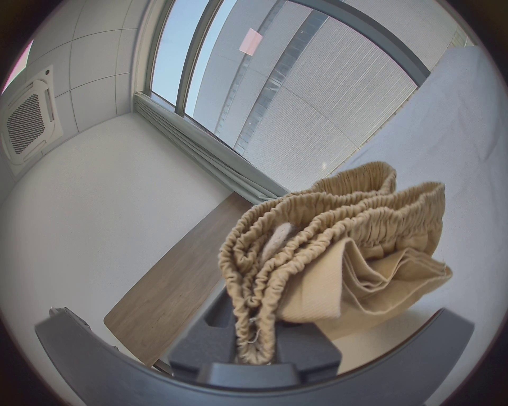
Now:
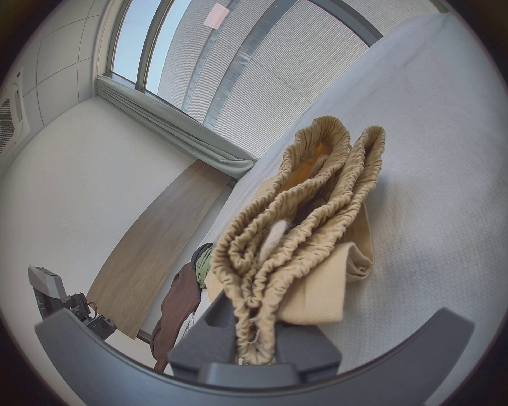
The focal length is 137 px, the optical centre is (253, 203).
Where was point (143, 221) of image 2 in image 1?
[174, 253]
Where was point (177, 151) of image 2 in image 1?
[213, 180]
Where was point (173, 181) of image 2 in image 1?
[209, 214]
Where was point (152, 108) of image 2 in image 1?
[191, 135]
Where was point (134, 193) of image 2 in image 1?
[167, 222]
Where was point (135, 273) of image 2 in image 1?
[161, 307]
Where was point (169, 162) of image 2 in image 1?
[206, 191]
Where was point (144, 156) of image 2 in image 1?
[180, 182]
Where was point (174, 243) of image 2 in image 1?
[205, 281]
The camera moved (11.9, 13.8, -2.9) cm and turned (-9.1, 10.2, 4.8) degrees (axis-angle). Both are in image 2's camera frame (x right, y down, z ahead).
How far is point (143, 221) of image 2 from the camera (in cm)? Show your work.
Same point in image 1: (174, 253)
Lens distortion: too large to triangulate
Estimated depth ≈ 78.9 cm
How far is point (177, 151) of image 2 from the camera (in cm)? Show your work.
Same point in image 1: (213, 180)
Lens distortion: too large to triangulate
Estimated depth ≈ 123.0 cm
